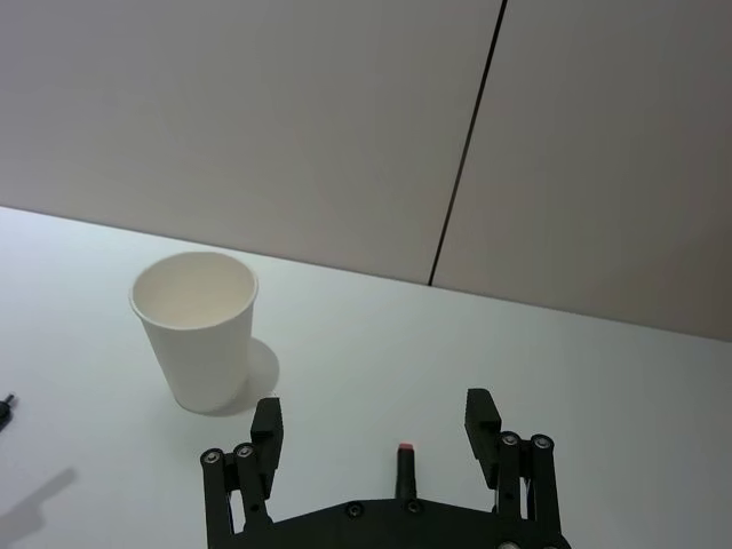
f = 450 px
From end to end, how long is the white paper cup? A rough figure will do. about 13 cm
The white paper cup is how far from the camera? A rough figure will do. about 37 cm
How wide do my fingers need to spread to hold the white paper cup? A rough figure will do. about 8 cm
